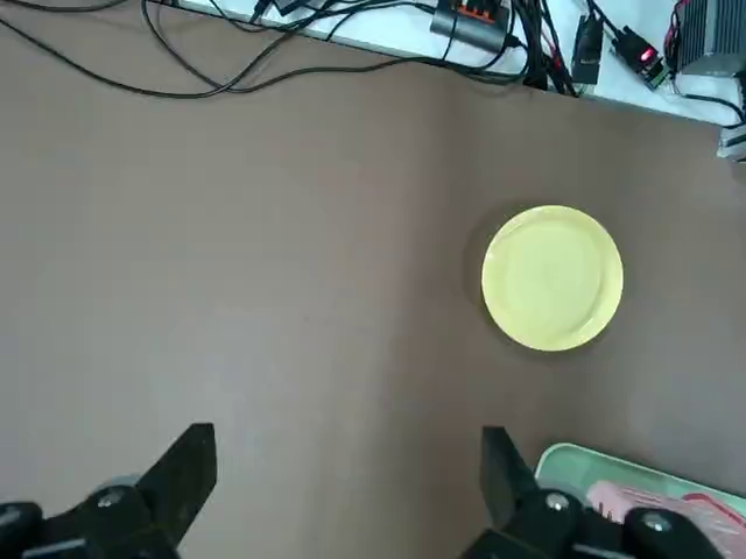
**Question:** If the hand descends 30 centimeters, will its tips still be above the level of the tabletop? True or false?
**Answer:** true

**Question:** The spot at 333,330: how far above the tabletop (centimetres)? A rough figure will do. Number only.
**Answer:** 0

